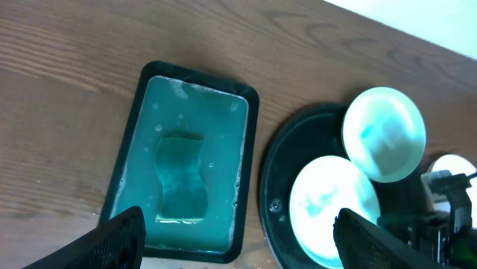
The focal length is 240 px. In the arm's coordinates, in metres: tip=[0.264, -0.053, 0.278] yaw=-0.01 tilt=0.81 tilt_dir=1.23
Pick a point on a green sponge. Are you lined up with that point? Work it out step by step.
Green sponge: at (182, 205)
Where the gripper would land if lowered vertically: (177, 212)
Offset right in the picture ≈ 0.006 m
Offset up in the picture ≈ 0.009 m
Picture right, in the arm's axes = (cos(yaw), sin(yaw)) = (cos(-0.01), sin(-0.01)) = (1.000, -0.010)
Picture up, in the arm's axes = (-sin(yaw), cos(yaw)) = (0.010, 1.000)
Move = offset right * picture right + offset up * picture up = 0.006 * (1.000, -0.010) + 0.009 * (0.010, 1.000) = (0.006, 0.009) m
New position = tip + move = (0.264, -0.053) + (0.006, 0.009) = (0.270, -0.044) m
Length of the move = sqrt(0.006^2 + 0.009^2) = 0.011 m
Lined up (within 0.02 m)? 0.011 < 0.02, so yes
